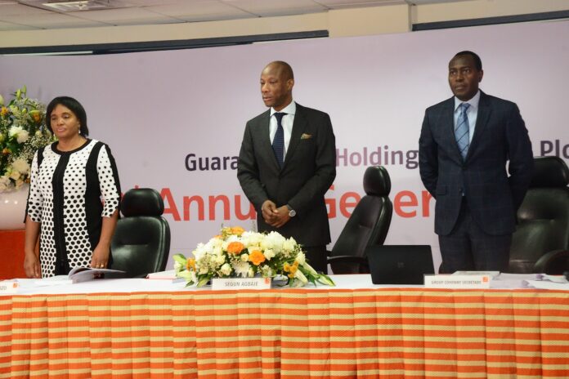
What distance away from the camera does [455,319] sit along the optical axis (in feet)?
7.78

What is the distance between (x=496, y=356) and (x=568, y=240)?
269 centimetres

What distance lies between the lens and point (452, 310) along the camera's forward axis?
93.6 inches

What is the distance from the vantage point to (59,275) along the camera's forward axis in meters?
3.42

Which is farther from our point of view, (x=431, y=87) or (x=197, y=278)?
(x=431, y=87)

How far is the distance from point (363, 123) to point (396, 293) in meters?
4.09

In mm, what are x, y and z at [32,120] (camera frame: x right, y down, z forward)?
(-1673, -458, 5367)

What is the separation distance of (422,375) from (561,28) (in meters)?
4.28

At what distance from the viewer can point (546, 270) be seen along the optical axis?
4.43 m

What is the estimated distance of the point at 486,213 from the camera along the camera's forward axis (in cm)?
374

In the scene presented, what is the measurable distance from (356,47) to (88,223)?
3.47 metres

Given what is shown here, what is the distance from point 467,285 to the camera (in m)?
2.46

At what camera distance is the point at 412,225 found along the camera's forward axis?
6.23m

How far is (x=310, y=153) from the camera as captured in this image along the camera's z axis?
159 inches

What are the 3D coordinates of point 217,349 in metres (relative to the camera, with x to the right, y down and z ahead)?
(-0.20, 0.49, 2.48)

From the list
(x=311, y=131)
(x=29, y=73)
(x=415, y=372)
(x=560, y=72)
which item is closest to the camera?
(x=415, y=372)

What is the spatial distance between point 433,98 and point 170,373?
425 cm

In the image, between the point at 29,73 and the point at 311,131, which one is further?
the point at 29,73

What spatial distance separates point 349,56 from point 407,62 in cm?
47

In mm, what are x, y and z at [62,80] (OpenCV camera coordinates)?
(-1930, -949, 7035)

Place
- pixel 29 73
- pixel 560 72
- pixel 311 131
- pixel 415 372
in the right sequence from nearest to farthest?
pixel 415 372 → pixel 311 131 → pixel 560 72 → pixel 29 73

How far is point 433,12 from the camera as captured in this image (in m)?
6.87
